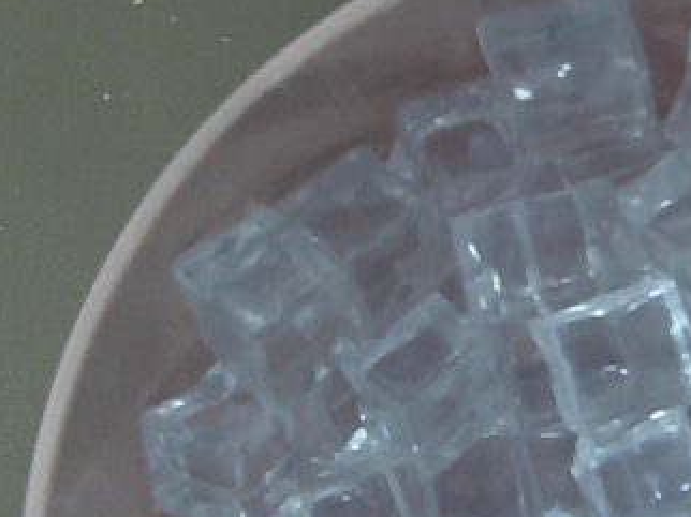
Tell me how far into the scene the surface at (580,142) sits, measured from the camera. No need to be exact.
The depth is 16 cm.
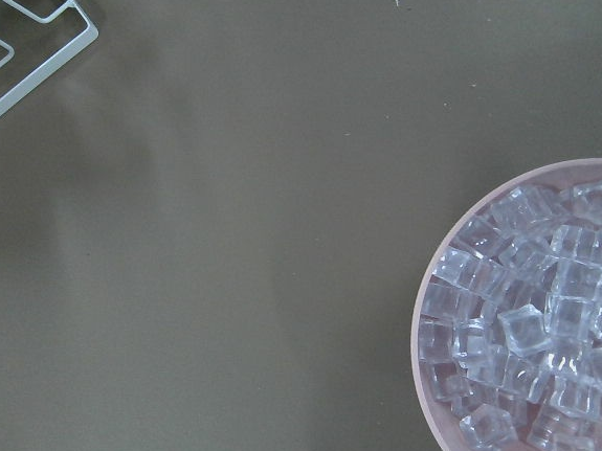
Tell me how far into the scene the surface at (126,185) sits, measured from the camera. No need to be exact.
The depth is 37 cm.
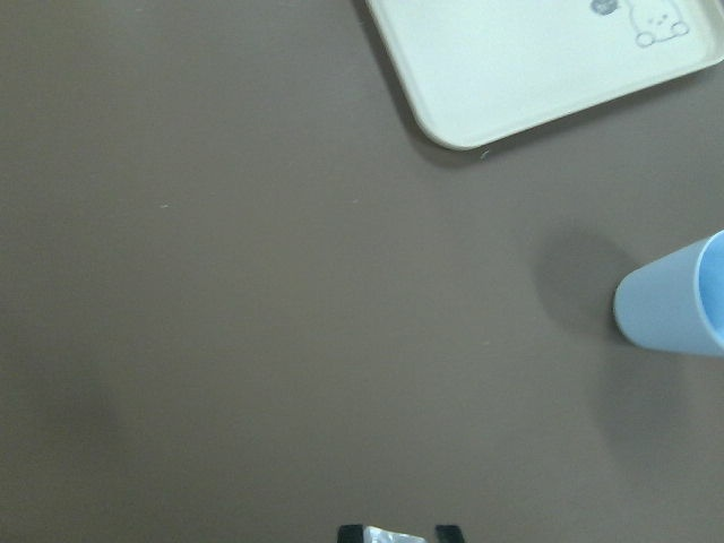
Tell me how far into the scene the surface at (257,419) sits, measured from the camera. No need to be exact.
The depth is 31 cm.
